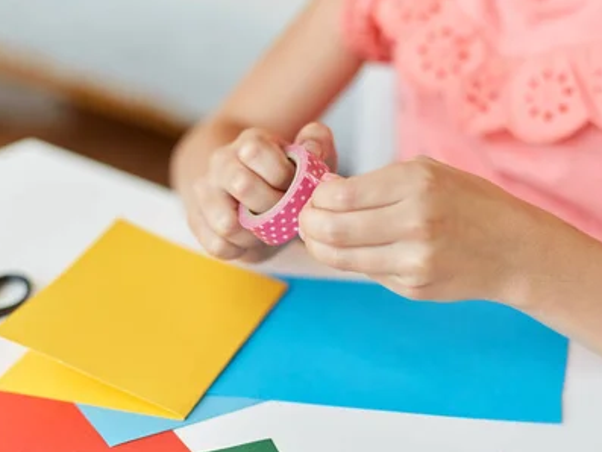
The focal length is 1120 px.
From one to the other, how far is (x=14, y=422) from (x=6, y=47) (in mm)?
1668

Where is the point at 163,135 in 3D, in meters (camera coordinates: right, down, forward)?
(-0.30, -0.19, 2.42)

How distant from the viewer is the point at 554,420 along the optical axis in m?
0.67

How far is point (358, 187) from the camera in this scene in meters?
0.62

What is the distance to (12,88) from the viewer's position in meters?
2.53

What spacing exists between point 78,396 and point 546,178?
1.36ft

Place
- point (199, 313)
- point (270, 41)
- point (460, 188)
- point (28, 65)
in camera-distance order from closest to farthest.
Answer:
point (460, 188)
point (199, 313)
point (270, 41)
point (28, 65)

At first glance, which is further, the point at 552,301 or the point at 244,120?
the point at 244,120

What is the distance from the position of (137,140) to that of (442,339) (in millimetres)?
1758

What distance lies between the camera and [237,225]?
0.76 metres

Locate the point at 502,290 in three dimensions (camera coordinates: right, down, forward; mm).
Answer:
(122, 39, 673)

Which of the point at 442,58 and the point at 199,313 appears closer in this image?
the point at 199,313

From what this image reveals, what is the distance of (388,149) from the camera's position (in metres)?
1.43

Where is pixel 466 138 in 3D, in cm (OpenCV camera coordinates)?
(14, -7, 94)

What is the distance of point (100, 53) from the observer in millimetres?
2088

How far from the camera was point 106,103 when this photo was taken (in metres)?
2.23

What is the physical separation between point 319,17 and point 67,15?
3.86ft

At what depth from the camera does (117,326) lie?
75 cm

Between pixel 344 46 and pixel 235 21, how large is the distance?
2.99 ft

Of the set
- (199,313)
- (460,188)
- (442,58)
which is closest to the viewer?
(460,188)

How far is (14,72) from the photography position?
2.27m

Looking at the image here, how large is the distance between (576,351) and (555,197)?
7.8 inches

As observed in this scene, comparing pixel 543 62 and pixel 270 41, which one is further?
pixel 270 41
